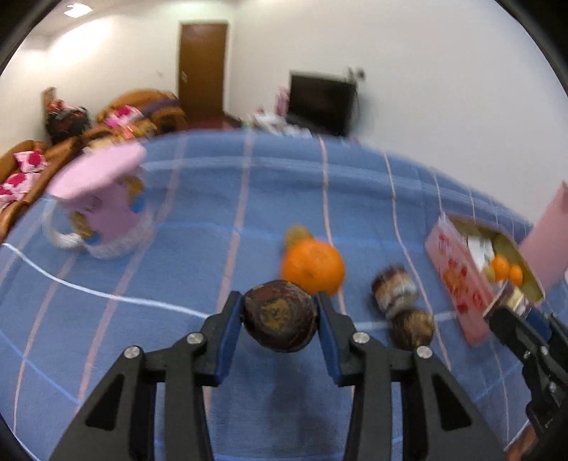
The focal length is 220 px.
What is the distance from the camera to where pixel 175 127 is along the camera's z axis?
97.23 inches

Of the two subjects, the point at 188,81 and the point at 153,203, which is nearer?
the point at 153,203

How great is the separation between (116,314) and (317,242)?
16.2cm

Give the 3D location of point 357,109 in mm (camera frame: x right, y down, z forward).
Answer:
(575, -965, 1280)

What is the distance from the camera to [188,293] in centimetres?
14.8

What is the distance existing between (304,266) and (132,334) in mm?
128

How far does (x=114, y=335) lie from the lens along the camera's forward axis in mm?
110

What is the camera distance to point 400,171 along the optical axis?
244mm

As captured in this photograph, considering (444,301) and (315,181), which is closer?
(444,301)

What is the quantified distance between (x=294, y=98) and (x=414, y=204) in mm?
1854

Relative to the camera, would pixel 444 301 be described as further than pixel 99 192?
Yes

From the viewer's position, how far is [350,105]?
1200 millimetres

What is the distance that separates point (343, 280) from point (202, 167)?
0.646ft

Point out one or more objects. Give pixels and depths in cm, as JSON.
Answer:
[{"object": "big orange", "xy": [312, 266], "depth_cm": 13.9}, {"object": "small brownish fruit", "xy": [297, 233], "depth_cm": 18.0}, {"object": "dark round fruit", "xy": [280, 325], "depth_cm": 10.0}, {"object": "cut stub", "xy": [394, 290], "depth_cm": 13.8}]

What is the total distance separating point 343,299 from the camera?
6.39 inches

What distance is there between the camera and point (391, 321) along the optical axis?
0.479ft

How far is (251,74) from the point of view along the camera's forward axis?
8.012 ft

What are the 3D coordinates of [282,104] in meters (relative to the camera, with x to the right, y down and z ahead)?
(0.044, -1.384, 1.857)
